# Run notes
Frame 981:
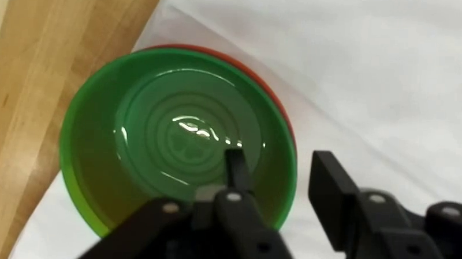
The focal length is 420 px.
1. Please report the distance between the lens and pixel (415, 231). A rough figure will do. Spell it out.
One hundred six millimetres
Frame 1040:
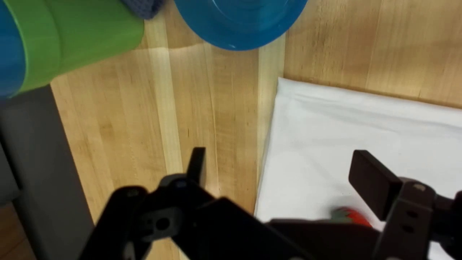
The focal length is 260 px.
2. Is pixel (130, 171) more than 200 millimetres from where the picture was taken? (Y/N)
Y
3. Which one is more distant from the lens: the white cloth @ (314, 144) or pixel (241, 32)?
The white cloth @ (314, 144)
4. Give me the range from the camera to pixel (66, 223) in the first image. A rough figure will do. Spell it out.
Three hundred one millimetres
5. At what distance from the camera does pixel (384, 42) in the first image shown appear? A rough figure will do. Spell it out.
Two hundred thirty-three millimetres
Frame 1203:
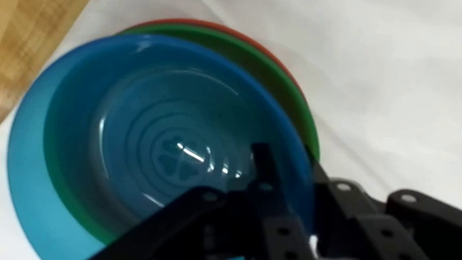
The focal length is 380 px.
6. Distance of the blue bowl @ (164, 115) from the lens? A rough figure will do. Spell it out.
One hundred ninety-seven millimetres
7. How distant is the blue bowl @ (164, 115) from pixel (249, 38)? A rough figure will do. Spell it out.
Fifty-eight millimetres
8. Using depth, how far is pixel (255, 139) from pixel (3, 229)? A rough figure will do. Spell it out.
Two hundred millimetres
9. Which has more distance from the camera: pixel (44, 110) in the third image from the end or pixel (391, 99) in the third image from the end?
Pixel (44, 110) in the third image from the end
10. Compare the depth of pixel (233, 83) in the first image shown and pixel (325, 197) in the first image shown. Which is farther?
Pixel (233, 83) in the first image shown
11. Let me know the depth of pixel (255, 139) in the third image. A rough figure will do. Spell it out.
One hundred eighty-nine millimetres
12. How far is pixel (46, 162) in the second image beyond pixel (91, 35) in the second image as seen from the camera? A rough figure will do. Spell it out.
One thousand eight hundred three millimetres
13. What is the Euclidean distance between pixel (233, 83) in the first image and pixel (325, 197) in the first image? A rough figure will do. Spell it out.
Ninety-two millimetres
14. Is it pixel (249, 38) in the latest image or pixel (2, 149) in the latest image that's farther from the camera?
Pixel (2, 149) in the latest image
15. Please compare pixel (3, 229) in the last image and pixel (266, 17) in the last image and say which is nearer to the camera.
Pixel (266, 17) in the last image
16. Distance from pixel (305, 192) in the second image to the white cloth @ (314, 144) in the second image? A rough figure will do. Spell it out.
Sixty-five millimetres
